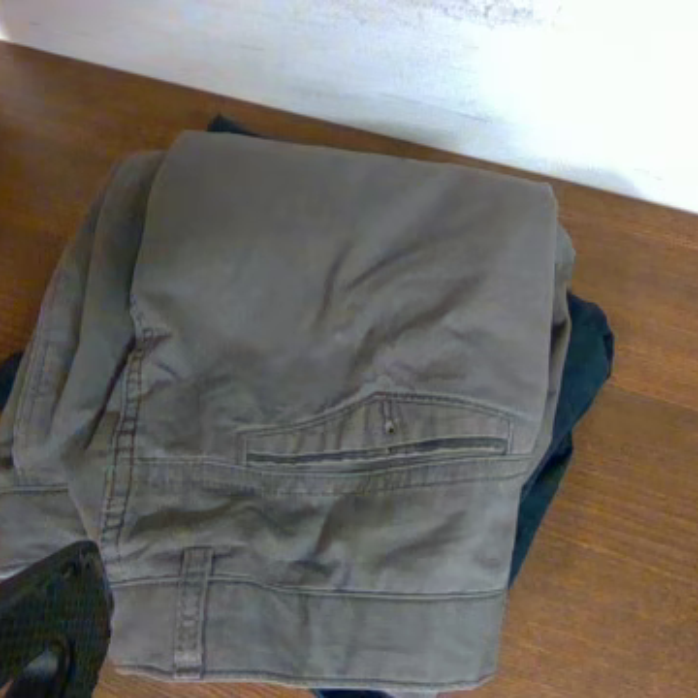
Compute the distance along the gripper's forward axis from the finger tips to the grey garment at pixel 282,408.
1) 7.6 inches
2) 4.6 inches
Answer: 1)
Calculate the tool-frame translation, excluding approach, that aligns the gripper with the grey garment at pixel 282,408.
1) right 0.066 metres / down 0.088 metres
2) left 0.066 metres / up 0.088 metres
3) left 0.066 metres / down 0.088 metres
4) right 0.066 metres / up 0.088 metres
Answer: 3)
